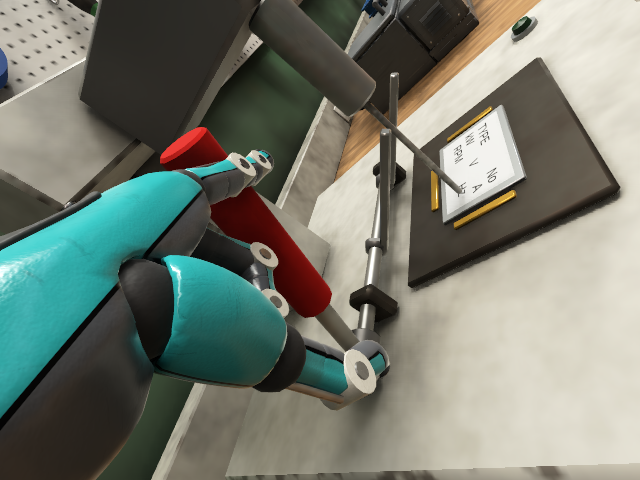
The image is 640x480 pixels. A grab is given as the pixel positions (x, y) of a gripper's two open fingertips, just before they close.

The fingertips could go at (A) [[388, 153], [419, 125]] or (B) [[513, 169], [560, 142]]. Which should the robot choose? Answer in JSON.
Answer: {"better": "A", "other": "too_narrow"}

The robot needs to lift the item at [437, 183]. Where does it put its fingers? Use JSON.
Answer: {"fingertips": [[380, 151], [432, 109]]}

